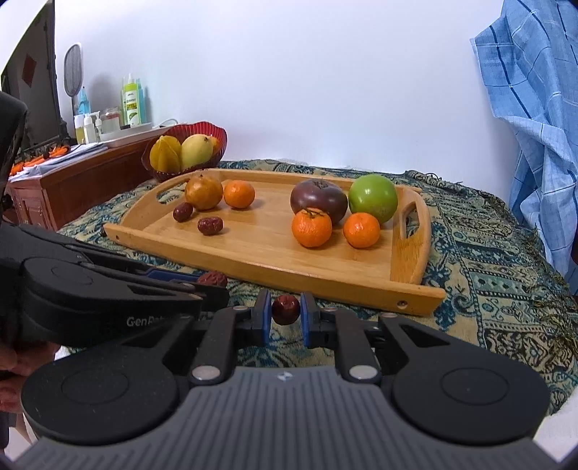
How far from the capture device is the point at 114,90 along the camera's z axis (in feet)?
2.809

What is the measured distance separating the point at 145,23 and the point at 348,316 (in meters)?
1.137

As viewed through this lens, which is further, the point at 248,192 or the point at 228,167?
the point at 228,167

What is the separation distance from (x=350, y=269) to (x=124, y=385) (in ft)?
0.698

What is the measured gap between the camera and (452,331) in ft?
0.554

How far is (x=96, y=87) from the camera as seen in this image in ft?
2.904

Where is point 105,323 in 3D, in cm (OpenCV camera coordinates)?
(-6.5, 3.3, 7.6)

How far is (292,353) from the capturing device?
172mm

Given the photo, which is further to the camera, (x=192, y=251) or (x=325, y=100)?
(x=325, y=100)

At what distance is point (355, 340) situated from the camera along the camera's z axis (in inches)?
2.92

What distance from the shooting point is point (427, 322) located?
0.181m

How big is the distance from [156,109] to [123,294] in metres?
0.966

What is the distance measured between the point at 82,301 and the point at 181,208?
0.904 feet

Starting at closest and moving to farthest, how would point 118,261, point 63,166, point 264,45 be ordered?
point 118,261 < point 63,166 < point 264,45

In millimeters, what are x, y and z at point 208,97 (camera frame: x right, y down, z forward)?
(-244, -415, 744)

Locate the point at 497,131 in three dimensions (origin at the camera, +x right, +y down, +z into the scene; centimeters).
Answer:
(54.3, -25.5, 49.9)

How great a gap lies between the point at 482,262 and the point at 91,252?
359 millimetres

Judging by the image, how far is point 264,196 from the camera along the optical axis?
1.310 ft

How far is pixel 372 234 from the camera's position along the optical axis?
0.824 ft

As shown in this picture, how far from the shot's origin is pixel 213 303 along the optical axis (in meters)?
0.177

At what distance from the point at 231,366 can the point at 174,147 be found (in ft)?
1.847

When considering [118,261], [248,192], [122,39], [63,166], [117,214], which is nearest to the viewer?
[118,261]

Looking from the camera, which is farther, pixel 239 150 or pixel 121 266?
pixel 239 150
